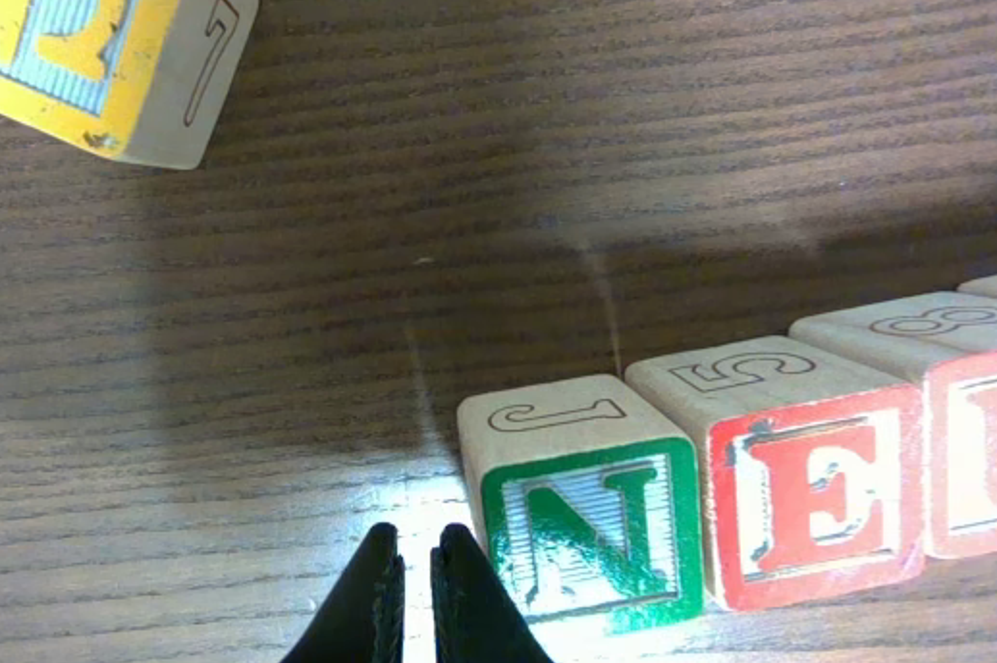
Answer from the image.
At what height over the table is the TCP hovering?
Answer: 2.1 cm
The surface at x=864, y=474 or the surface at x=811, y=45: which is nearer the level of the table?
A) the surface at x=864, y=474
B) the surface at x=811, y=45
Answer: B) the surface at x=811, y=45
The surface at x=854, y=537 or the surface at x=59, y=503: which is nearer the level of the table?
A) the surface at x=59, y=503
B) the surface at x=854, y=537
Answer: A) the surface at x=59, y=503
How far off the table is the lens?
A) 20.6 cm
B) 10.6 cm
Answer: B) 10.6 cm
